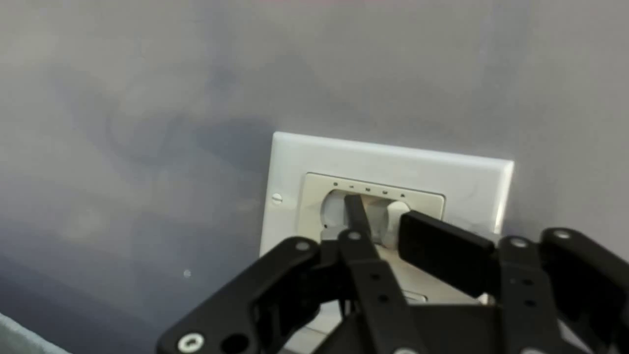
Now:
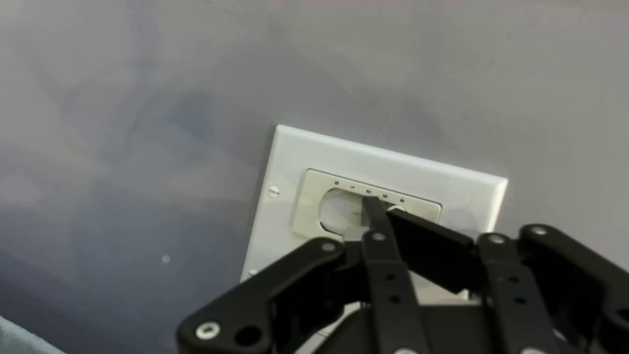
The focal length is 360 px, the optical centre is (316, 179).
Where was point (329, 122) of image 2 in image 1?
[324, 123]
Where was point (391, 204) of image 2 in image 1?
[392, 201]
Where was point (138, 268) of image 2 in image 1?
[163, 284]
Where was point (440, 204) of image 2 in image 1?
[443, 196]
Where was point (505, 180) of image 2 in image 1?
[511, 162]
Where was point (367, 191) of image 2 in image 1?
[367, 190]
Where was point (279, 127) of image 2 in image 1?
[276, 134]
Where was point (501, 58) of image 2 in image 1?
[493, 34]
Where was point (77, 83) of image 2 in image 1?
[93, 114]
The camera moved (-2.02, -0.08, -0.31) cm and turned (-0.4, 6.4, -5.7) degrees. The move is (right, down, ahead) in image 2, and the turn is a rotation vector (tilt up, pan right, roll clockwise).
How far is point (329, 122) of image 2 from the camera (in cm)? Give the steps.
Match in image 1: (324, 123)
Lens distortion: small
Without the rotation = (324, 123) rotated by (0.4, -6.4, 5.7) degrees = (289, 119)
Disparity in x = 289 - 329 = -40 px
Pixels from centre = 289 - 316 = -27 px
Depth = (focal length * move right - pixels from centre * move ahead) / disparity = (360 * (-2.02) - (-27) * (-0.31)) / (-40) = (-727.2 - 8.37) / (-40) = -735.57 / (-40) = 18.4 cm
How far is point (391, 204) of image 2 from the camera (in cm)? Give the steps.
Match in image 1: (392, 201)
Lens distortion: small
Without the rotation = (392, 201) rotated by (0.4, -6.4, 5.7) degrees = (348, 203)
Disparity in x = 348 - 391 = -43 px
Pixels from centre = 348 - 316 = 32 px
Depth = (focal length * move right - pixels from centre * move ahead) / disparity = (360 * (-2.02) - 32 * (-0.31)) / (-43) = (-727.2 - (-9.92)) / (-43) = -717.28 / (-43) = 16.7 cm
